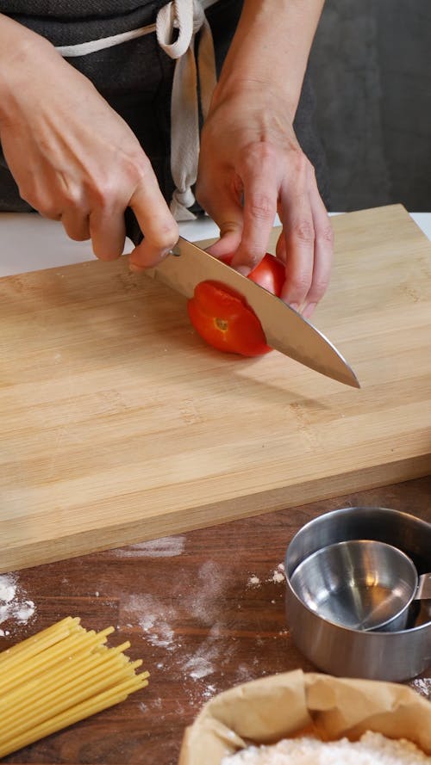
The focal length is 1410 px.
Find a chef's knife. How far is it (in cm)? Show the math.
Pixel: (264, 307)
Endpoints: (171, 254), (359, 383)
Span in the image = √((359 - 171)² + (383 - 254)²) = 228 px
Actual span ≈ 17.5 cm
Distance = focal length · actual span / span in the image = 1410 · 17.5 / 228 = 108.2 cm
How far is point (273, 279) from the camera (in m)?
1.12
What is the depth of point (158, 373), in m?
1.12
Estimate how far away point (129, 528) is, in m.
1.00
